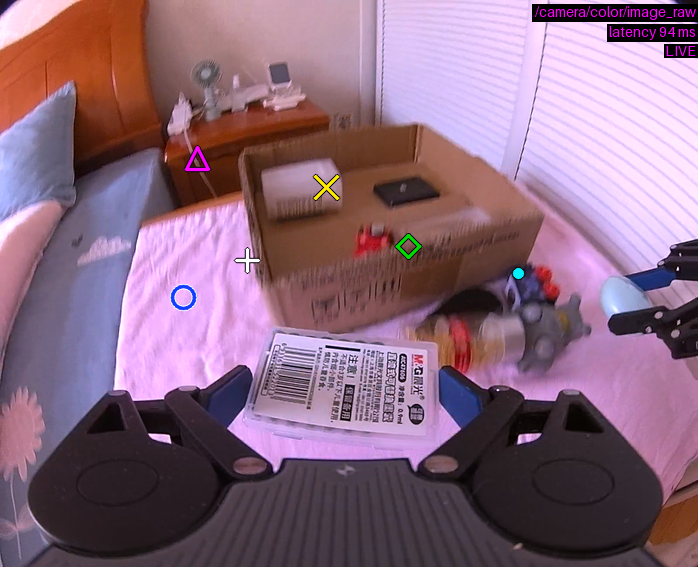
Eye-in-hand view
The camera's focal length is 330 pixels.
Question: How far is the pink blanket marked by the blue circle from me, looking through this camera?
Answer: Looks like 294 mm.

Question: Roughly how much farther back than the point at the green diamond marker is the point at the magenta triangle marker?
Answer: About 539 mm further away.

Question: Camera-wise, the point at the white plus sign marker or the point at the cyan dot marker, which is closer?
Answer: The point at the cyan dot marker, it seems.

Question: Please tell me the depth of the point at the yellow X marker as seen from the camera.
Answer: It's about 328 mm away.

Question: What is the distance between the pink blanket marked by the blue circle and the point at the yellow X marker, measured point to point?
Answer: Around 183 mm.

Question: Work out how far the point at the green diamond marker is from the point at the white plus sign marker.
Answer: Around 181 mm, point to point.

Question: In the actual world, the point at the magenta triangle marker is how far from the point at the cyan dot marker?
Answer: My estimate is 812 mm.

